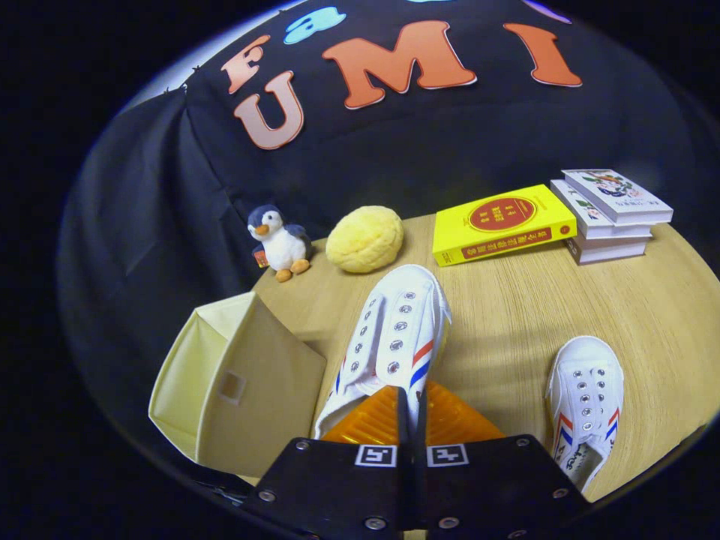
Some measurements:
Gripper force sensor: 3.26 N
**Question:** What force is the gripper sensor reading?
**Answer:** The gripper force sensor reads 3.26 N.

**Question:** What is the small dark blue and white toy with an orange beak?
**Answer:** A plush penguin

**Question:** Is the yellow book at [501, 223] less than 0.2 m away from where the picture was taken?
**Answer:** No.

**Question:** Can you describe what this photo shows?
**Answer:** A gripper with orange fingers is over a wooden table, reaching toward one of two white shoes with red and blue stripes. Also on the table are a plush penguin, a fluffy yellow object, a beige open box, a thick yellow book and a stack of other books. Behind them hangs a dark cloth with large letters on it.

